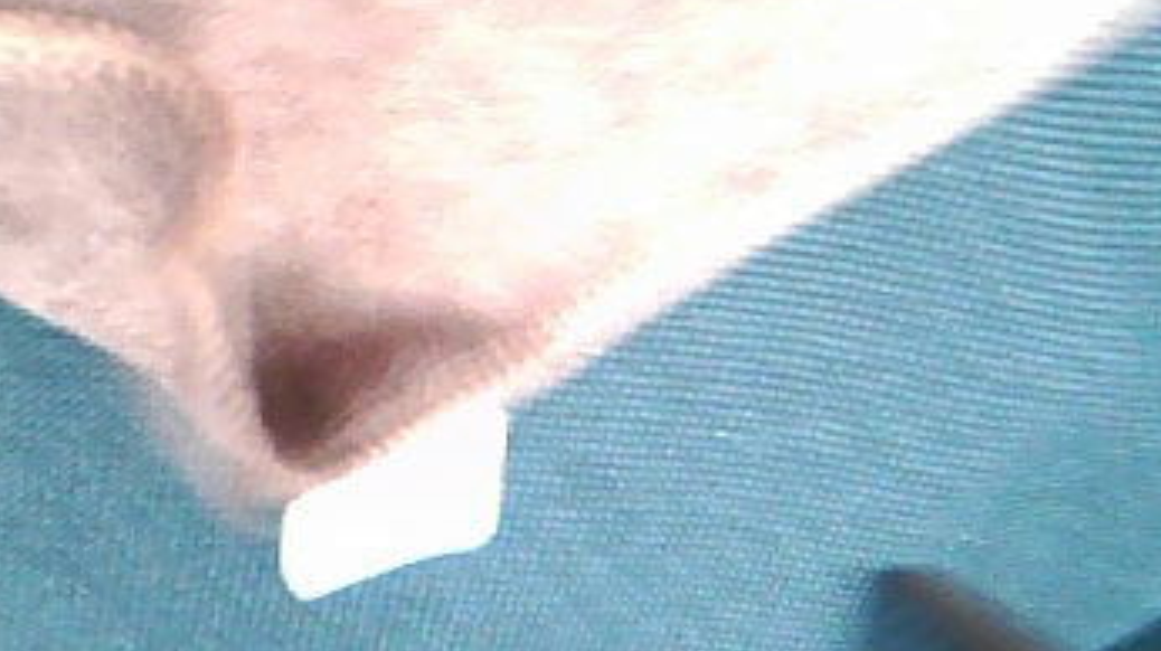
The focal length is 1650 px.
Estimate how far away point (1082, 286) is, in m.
0.23
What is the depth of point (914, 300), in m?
0.22
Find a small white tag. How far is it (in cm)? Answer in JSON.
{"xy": [424, 501], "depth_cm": 21.9}
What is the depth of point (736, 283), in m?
0.21
